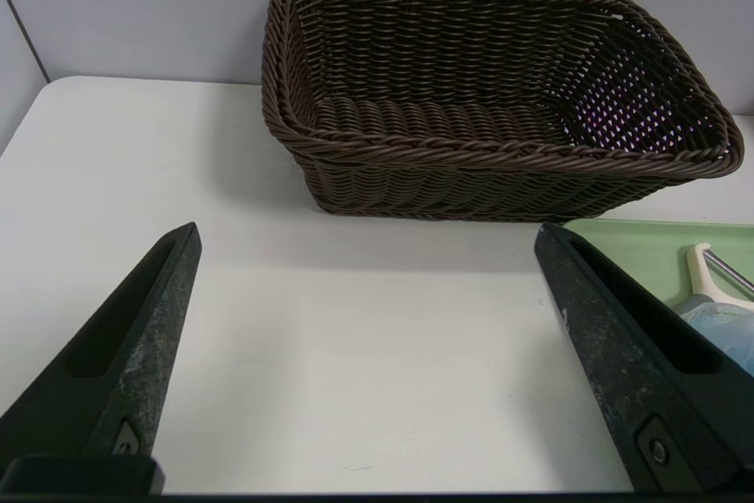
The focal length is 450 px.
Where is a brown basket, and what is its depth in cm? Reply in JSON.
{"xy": [485, 147], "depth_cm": 25.4}
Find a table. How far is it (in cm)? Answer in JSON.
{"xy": [318, 363], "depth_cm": 27.7}
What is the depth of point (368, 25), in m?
0.36
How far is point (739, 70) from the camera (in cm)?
42.0
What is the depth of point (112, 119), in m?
0.39
